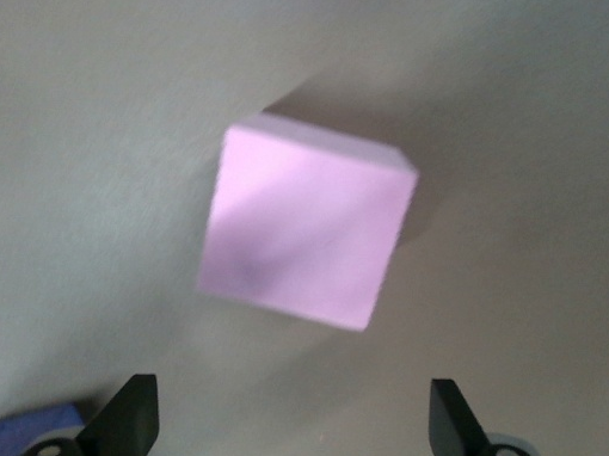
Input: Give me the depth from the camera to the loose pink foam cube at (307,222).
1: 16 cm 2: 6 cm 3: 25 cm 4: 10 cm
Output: 1
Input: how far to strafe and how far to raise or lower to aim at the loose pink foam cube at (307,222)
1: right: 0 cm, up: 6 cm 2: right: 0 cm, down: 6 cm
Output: 1
